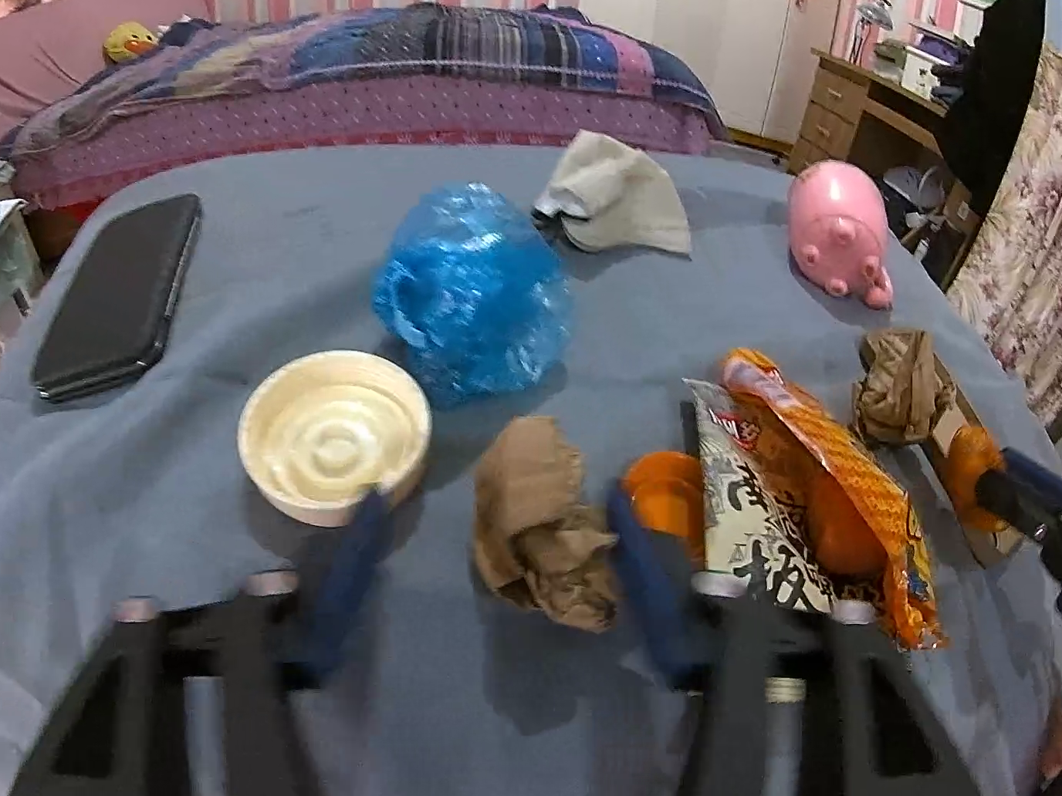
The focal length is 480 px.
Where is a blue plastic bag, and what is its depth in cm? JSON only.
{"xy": [469, 282], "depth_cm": 15.3}
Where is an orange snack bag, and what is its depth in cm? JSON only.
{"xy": [748, 373], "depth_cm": 16.1}
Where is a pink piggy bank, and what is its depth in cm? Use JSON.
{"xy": [838, 220], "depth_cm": 21.8}
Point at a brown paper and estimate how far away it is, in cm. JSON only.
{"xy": [538, 544], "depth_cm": 10.3}
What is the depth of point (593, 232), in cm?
23.7
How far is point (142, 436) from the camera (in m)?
0.139
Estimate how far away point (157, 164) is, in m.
0.920
